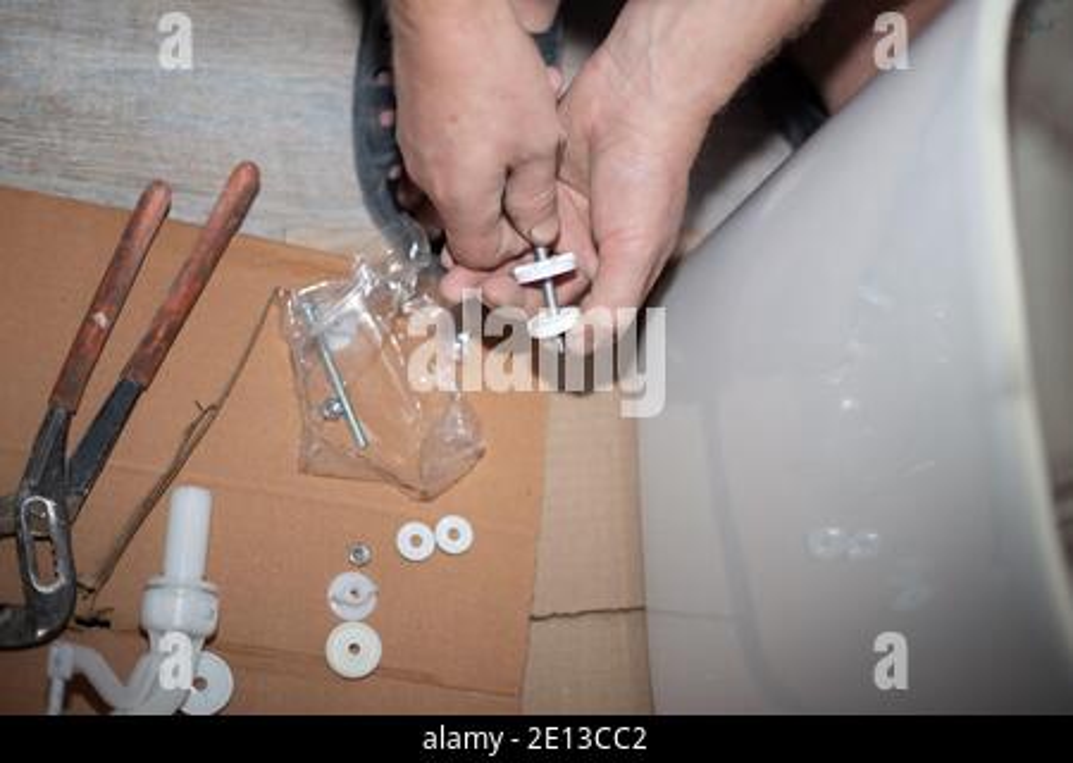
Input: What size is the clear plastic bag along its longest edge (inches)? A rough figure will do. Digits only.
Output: 6
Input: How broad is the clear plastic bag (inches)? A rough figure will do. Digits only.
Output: 4
